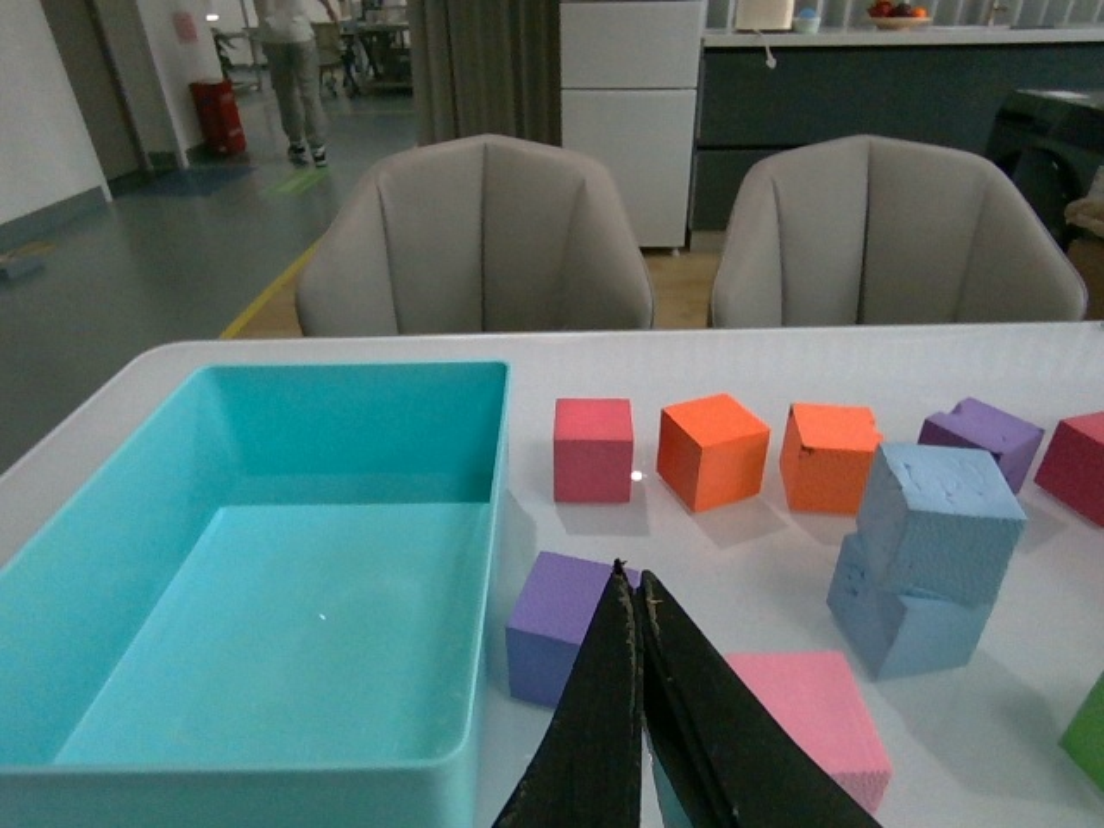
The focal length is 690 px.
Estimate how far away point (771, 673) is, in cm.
32.1
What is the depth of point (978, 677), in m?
0.389
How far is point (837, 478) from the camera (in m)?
0.493
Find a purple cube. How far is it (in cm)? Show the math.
Position in the image: (564, 623)
Edge pixels: (517, 699), (576, 557)
Apparent size = sqrt((576 - 517)**2 + (699 - 557)**2) = 154 px
Real size ~ 8.3 cm
Distance = focal length * real size / apparent size = 690 * 8.3 / 154 = 37.2 cm
